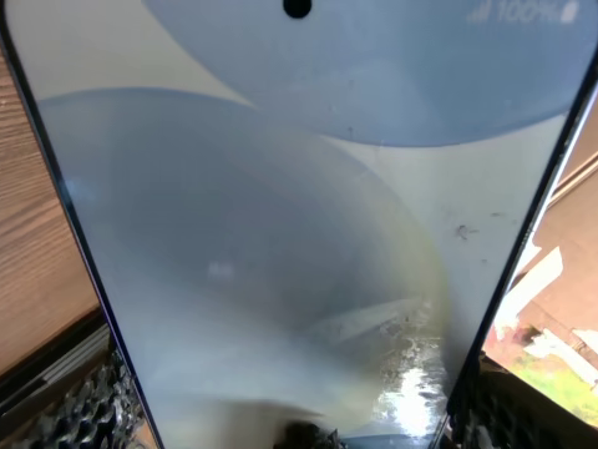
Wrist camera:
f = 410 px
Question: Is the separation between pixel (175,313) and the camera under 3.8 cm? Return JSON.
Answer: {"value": false}

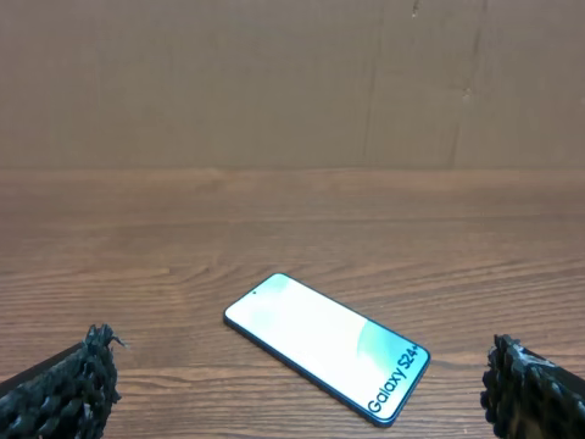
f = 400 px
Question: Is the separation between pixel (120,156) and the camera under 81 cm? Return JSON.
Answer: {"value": true}

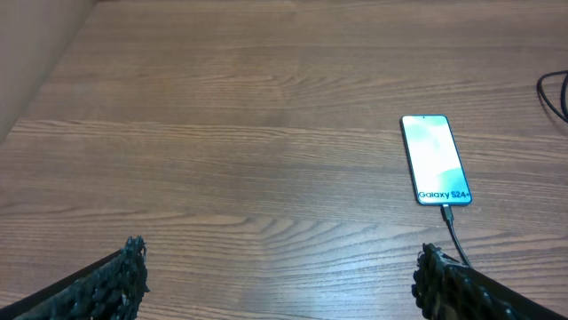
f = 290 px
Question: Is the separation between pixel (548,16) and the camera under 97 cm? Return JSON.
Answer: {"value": true}

